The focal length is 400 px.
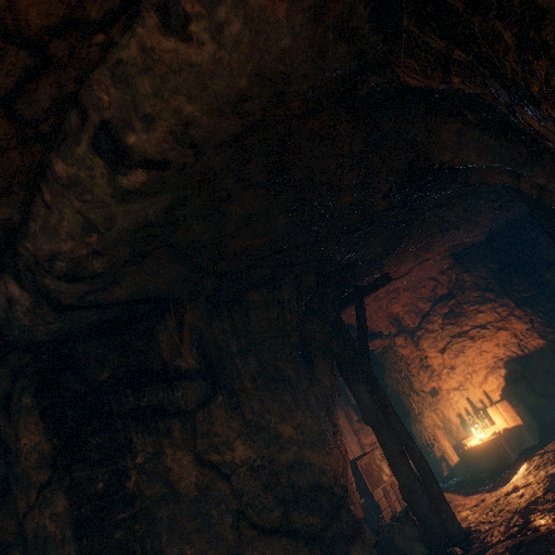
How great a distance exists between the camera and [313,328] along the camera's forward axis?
728 cm

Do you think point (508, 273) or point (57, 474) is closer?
point (57, 474)

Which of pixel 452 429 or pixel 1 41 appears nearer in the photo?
pixel 1 41

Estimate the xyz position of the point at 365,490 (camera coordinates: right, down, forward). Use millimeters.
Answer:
(2008, 4729, 9320)

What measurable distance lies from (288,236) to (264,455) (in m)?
3.04

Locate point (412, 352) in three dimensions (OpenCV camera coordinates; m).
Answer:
(3.96, 2.14, 11.60)

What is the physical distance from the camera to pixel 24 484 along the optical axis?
182 inches

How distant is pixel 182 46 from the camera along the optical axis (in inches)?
115

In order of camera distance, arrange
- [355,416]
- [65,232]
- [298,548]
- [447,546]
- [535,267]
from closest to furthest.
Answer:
[65,232] → [298,548] → [447,546] → [535,267] → [355,416]

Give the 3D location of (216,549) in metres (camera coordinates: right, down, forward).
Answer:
(-0.65, 2.95, 4.74)

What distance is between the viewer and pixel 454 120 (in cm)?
419

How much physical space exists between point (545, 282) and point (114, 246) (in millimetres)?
9816

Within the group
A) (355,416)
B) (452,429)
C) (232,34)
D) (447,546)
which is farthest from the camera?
(355,416)

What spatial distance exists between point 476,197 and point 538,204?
3.97ft

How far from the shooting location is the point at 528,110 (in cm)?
223

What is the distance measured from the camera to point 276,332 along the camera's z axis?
672cm

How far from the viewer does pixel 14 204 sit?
3999mm

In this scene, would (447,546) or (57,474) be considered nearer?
(57,474)

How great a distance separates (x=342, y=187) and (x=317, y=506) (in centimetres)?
451

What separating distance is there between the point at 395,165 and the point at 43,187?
383 cm

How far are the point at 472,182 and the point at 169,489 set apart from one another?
561 centimetres

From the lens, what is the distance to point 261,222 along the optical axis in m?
4.72

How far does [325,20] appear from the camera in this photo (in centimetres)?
270
